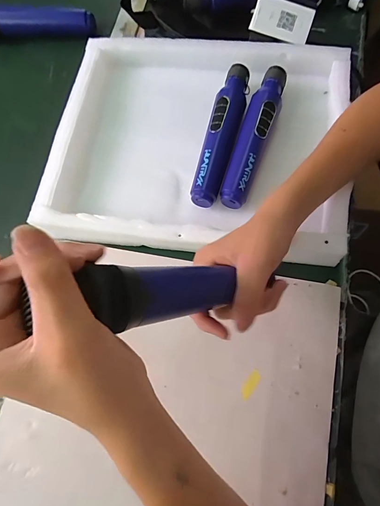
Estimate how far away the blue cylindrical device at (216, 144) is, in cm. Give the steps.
Edge pixels: (240, 64), (202, 208)
Physical size ≈ 18.3 cm
Size in the image = √((240 − 202)² + (208 − 64)²) = 149 px
Focal length ≈ 320 px
Depth = focal length × physical size ÷ size in the image = 320 × 18.3 ÷ 149 = 39.3 cm
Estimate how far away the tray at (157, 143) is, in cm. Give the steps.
Edge pixels: (35, 193), (351, 191)
Physical size ≈ 40.1 cm
Size in the image = √((351 − 35)² + (193 − 191)²) = 316 px
Depth = focal length × physical size ÷ size in the image = 320 × 40.1 ÷ 316 = 40.6 cm
